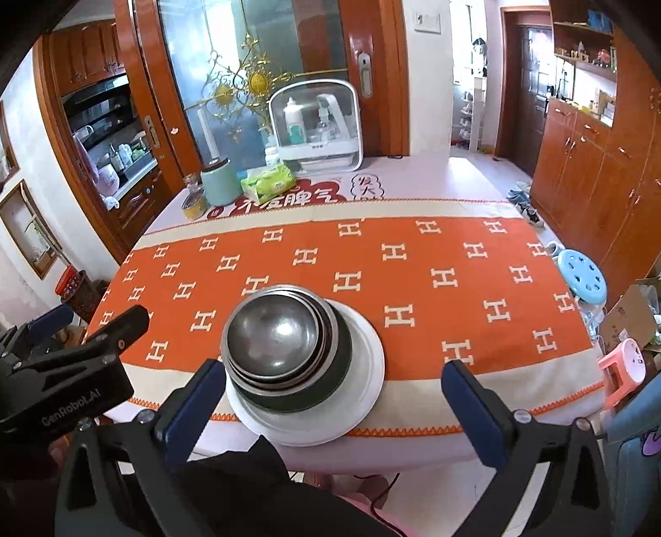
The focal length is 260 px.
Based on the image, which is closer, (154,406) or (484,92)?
(154,406)

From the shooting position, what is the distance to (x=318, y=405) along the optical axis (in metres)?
0.289

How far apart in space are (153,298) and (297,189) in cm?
48.7

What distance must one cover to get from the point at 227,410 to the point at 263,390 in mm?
104

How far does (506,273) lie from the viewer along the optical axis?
1.351 ft

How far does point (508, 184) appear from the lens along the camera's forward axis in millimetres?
2058

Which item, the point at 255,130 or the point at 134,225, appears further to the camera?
the point at 134,225

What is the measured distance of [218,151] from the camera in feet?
2.643

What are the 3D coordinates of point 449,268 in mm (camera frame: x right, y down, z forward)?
(221, -2, 439)

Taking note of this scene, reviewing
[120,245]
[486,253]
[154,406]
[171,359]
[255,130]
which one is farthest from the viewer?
[120,245]

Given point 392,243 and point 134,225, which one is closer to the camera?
point 392,243

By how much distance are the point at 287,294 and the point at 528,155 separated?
10.658ft

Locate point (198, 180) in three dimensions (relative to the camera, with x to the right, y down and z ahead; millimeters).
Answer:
(-530, -362, 899)

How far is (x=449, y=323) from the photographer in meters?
0.361

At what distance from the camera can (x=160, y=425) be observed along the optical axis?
6.2 cm

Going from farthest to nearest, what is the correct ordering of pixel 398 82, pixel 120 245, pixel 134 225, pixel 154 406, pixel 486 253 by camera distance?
1. pixel 134 225
2. pixel 120 245
3. pixel 398 82
4. pixel 486 253
5. pixel 154 406

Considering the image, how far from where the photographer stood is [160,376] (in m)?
0.346

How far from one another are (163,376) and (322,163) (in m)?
0.693

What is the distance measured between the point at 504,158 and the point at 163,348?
3773 millimetres

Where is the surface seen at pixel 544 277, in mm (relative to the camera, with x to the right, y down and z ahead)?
(433, 9, 388)

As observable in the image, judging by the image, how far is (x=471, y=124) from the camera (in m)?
2.485

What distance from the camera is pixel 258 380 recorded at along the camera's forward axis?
257 millimetres

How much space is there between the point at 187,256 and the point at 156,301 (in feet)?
0.464
